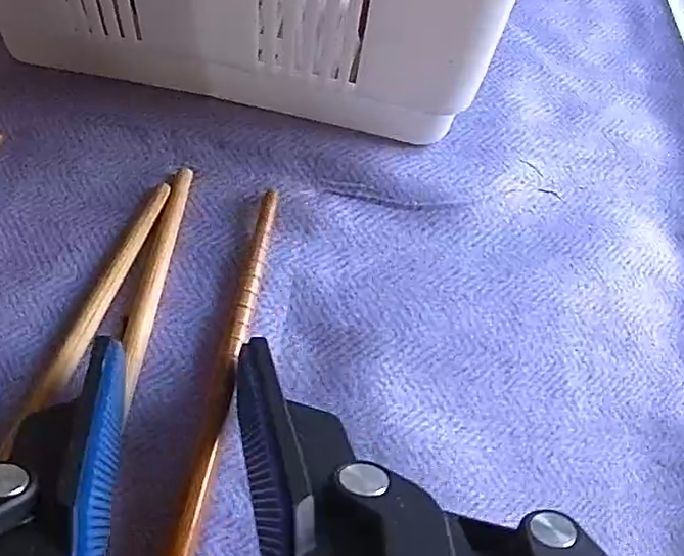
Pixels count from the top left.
**Question:** Is point column 56, row 293 set back farther from the camera than point column 40, row 550?
**Answer:** Yes

**Question:** Q: distance between point column 322, row 518 and point column 407, row 384?
**Answer:** 6.0 cm

**Question:** Say the depth of point column 322, row 518.
**Answer:** 8.3 cm

**Question:** Depth estimate for point column 389, row 78, please.
**Answer:** 14.1 cm

**Question:** How far is point column 407, row 384 from where the picture was taken?
**Answer:** 13.9 cm

**Question:** Camera-to-point column 638, row 390 range?
**Answer:** 14.7 cm

**Question:** I need the actual distance from point column 56, row 293 to point column 40, row 550, not the on-screen one.
**Answer:** 7.9 cm

**Question:** Depth estimate for point column 153, row 276, please.
**Answer:** 13.8 cm

